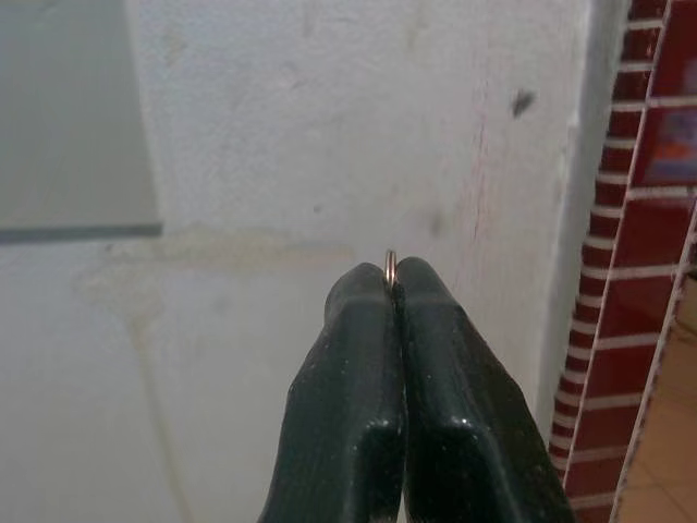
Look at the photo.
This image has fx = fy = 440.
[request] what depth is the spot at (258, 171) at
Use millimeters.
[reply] About 259 mm from the camera.
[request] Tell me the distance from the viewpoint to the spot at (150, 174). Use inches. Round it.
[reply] Maybe 10 in.
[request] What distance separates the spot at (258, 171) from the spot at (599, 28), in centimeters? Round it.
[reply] ~20 cm
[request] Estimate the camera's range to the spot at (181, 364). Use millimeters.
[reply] Its depth is about 303 mm.
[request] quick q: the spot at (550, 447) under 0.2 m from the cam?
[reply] No
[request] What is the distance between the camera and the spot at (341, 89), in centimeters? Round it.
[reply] 25 cm from the camera.
